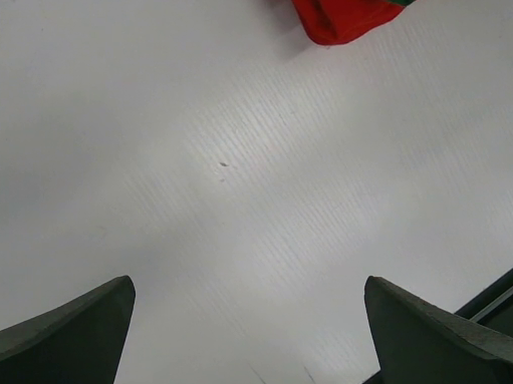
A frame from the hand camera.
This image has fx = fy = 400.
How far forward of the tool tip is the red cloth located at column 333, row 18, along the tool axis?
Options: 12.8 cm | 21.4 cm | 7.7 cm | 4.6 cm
21.4 cm
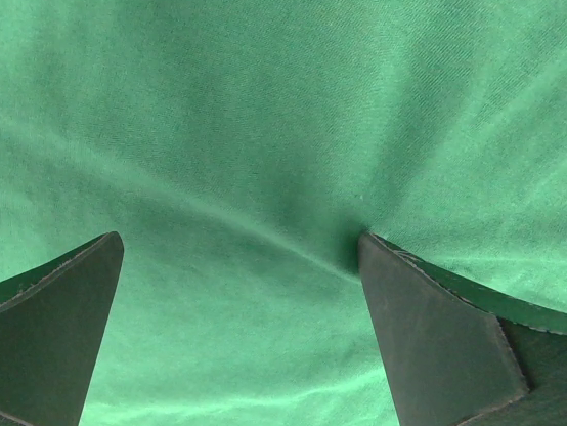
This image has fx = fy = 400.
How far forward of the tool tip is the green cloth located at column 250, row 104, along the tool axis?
1.5 cm
